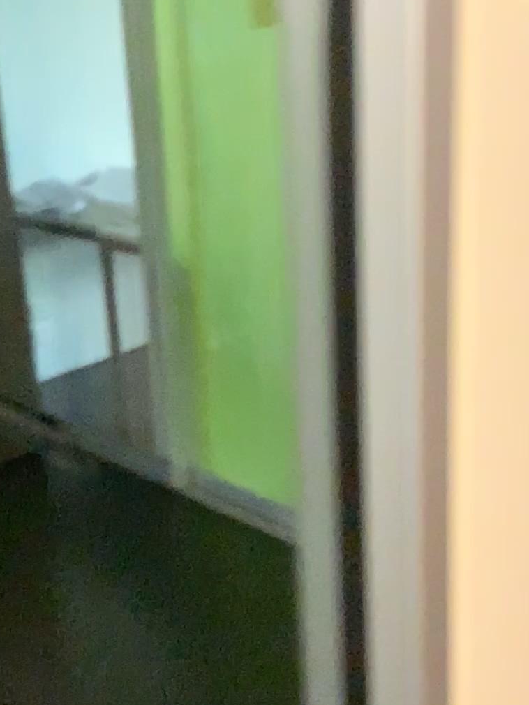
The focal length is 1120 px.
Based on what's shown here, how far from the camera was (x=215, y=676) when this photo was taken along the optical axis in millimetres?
2575

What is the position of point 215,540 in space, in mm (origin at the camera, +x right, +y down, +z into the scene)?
(-139, 527, 3168)

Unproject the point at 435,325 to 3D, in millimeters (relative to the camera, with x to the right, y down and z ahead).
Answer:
(88, -14, 592)

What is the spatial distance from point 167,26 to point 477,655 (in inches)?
100

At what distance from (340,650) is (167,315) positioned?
2.69 metres

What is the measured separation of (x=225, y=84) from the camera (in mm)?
2903

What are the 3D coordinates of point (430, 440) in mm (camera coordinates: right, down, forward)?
(88, 47, 609)

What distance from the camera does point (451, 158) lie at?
0.57 meters

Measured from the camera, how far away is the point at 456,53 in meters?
0.56

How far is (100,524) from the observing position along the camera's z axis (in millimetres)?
3274

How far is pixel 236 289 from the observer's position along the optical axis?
307 cm

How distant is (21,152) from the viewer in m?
4.18

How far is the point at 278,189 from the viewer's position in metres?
2.76

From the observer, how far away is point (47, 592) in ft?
9.62
